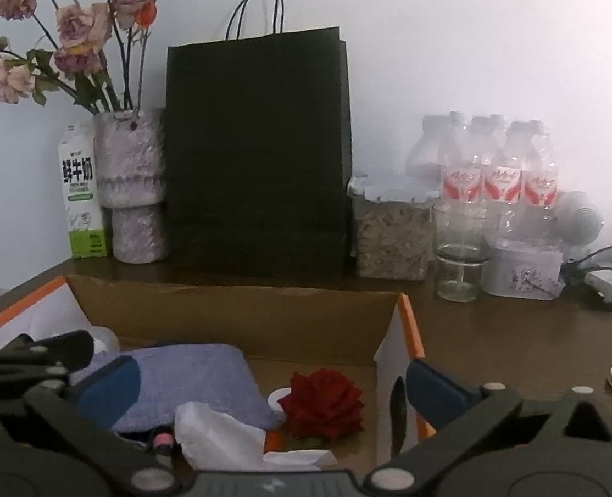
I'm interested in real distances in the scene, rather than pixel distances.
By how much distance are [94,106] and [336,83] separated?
1.242 ft

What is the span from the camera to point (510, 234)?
52.4cm

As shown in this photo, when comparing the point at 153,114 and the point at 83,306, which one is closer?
the point at 83,306

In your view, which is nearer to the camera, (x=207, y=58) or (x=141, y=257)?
(x=207, y=58)

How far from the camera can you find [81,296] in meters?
0.371

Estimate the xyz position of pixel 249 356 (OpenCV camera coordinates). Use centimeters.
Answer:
(-5.1, 9.8, 36.3)

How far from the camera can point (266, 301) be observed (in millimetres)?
344

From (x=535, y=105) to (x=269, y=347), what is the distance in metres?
0.517

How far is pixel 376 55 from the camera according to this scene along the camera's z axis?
555mm

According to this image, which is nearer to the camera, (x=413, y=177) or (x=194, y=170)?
(x=194, y=170)

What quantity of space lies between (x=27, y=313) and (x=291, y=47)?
1.396 feet

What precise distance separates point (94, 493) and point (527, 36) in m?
0.681

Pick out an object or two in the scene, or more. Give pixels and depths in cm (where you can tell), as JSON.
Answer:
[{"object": "crumpled tissue", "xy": [219, 435], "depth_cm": 20.1}, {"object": "desk", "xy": [521, 350], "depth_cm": 36.3}, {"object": "glass", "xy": [461, 251]}, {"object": "grain jar", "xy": [392, 238], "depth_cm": 52.2}]

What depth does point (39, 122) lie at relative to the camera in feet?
2.289

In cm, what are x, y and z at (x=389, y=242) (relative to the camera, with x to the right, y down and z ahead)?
(10.9, -0.8, 52.5)

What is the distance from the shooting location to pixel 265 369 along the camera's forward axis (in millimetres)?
348

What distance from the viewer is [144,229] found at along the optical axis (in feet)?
1.985

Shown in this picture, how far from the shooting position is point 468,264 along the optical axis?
46.9 centimetres
